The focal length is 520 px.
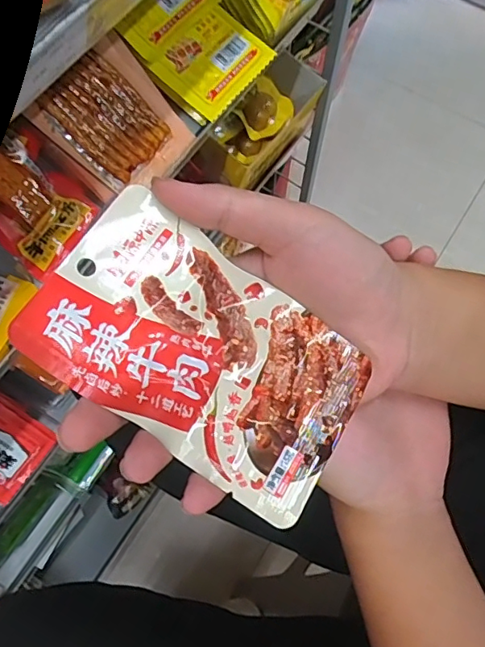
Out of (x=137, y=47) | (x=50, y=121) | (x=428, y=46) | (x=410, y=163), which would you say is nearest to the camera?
(x=50, y=121)

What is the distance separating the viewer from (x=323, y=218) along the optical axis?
0.746ft

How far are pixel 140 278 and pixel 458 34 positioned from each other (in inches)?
58.93

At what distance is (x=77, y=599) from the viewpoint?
379 millimetres

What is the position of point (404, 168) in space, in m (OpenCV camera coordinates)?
(0.376, -0.361, 1.208)

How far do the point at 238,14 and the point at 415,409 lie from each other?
352 millimetres

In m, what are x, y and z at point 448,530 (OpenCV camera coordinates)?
(0.109, 0.109, 0.274)

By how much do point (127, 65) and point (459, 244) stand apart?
978 millimetres

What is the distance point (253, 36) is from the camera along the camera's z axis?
0.43 meters

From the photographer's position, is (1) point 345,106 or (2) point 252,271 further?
(1) point 345,106

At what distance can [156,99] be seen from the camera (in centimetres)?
39.5

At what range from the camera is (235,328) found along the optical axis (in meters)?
0.23

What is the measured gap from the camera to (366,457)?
0.26 metres

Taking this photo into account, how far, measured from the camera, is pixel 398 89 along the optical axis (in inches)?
50.46

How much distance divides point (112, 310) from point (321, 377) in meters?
0.10

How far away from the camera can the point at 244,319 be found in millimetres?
233

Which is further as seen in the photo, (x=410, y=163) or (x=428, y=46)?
(x=428, y=46)

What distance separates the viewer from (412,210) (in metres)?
1.19

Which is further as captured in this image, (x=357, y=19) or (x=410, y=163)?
(x=410, y=163)

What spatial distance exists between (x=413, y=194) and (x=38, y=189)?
1.01 m

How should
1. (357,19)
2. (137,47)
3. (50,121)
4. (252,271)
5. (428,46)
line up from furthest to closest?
(428,46) → (357,19) → (137,47) → (50,121) → (252,271)

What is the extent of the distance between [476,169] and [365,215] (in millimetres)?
290

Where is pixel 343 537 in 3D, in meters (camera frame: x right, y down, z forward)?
(0.053, 0.113, 0.273)
